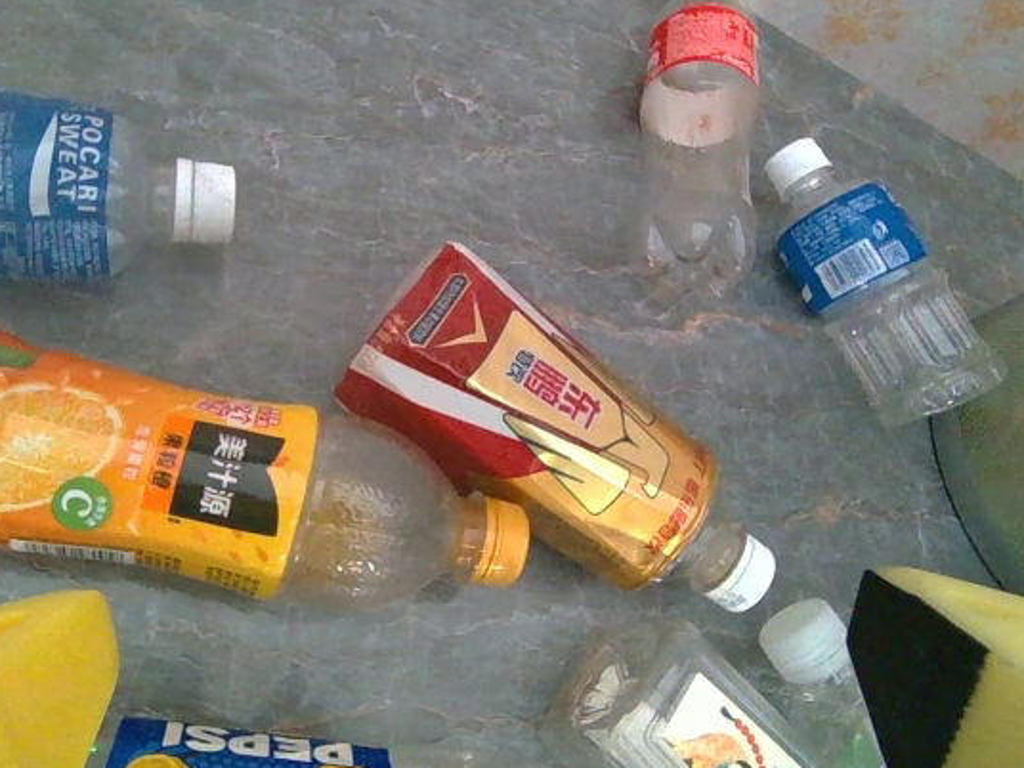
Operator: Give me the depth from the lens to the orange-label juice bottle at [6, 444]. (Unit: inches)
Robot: 8.0 in.
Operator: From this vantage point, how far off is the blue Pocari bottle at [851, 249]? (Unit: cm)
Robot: 38.0 cm.
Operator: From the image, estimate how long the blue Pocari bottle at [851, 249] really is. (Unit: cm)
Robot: 15.9 cm.
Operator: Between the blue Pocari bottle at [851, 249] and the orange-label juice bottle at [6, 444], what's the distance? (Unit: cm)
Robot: 37.2 cm.
